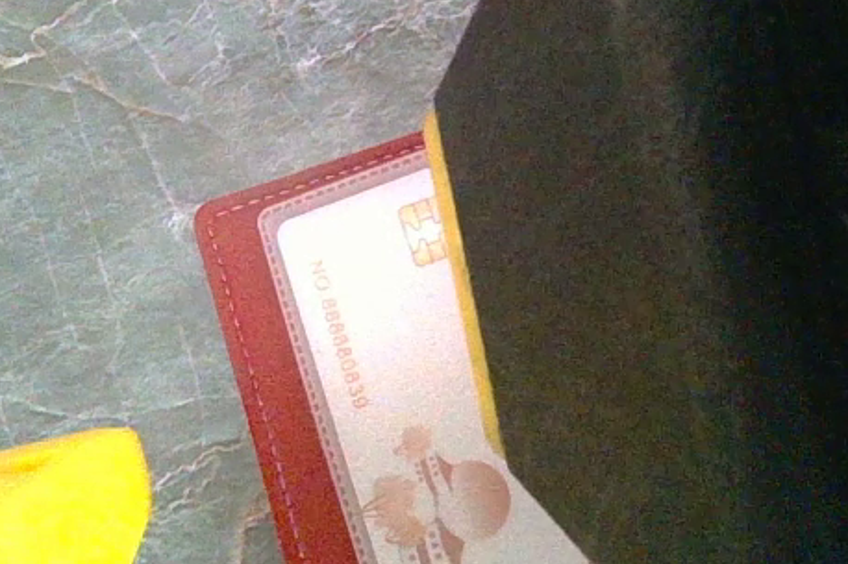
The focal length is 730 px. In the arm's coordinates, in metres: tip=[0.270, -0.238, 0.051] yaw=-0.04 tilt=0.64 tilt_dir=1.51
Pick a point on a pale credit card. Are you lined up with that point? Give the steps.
Pale credit card: pixel (452, 540)
Where the gripper would land if it went straight down: (500, 446)
Error right in the picture: about -0.008 m
Error up in the picture: about -0.021 m
Picture right, in the arm's axes = (cos(yaw), sin(yaw)) = (cos(-0.04), sin(-0.04)) = (0.999, -0.040)
Picture up, in the arm's axes = (-sin(yaw), cos(yaw)) = (0.040, 0.999)
Move = error right * picture right + error up * picture up = -0.008 * (0.999, -0.040) + (-0.021) * (0.040, 0.999) = (-0.009, -0.021) m
Target = tip + move = (0.270, -0.238) + (-0.009, -0.021) = (0.261, -0.259) m
Distance to move = sqrt((-0.009)^2 + (-0.021)^2) = 0.023 m
Lined up (within 0.02 m)? 0.023 >= 0.02, so no
